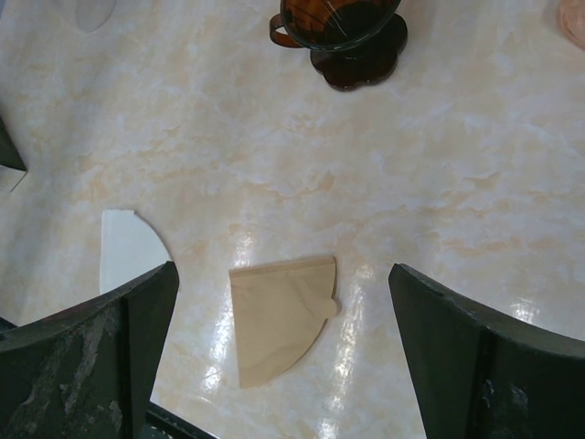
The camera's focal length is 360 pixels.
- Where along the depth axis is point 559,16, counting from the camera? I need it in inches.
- 11.9 inches
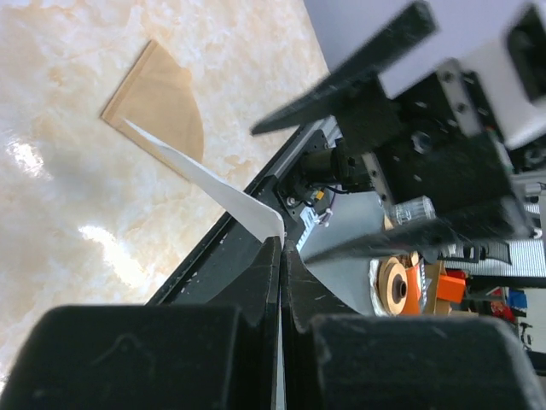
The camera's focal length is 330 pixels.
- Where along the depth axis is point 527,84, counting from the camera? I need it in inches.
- 6.6 inches
